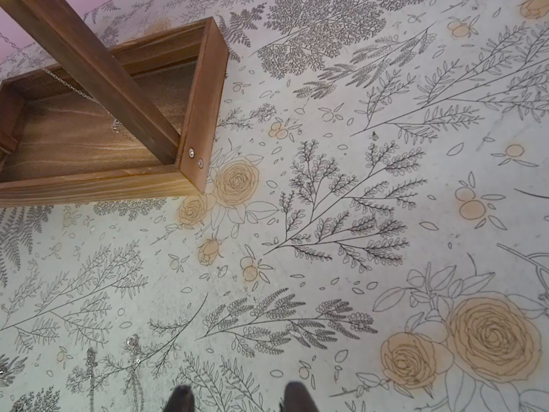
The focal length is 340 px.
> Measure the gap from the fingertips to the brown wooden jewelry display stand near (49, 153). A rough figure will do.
roughly 33 centimetres
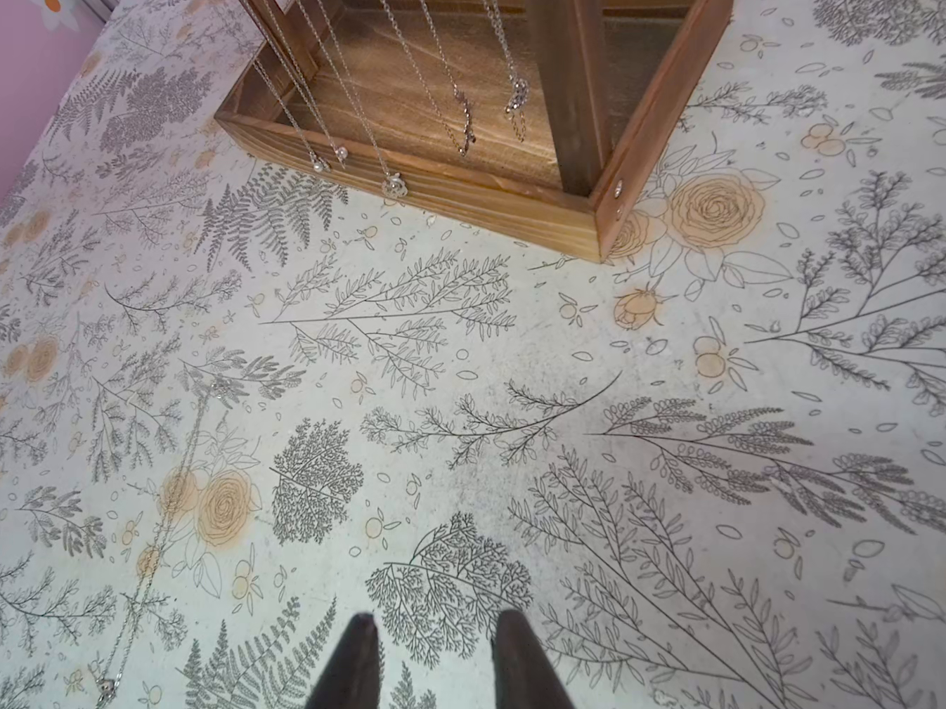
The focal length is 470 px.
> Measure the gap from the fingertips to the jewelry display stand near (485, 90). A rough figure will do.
roughly 31 centimetres
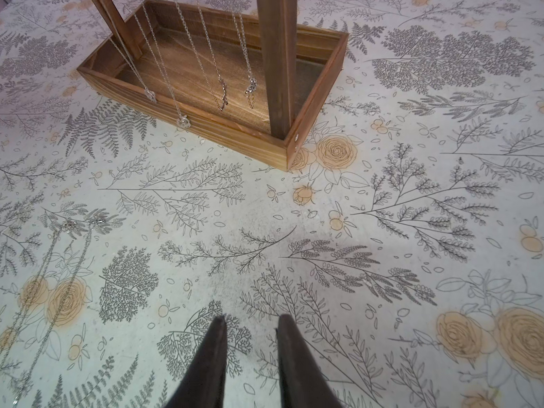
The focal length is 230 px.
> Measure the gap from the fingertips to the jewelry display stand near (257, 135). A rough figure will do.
roughly 15 centimetres
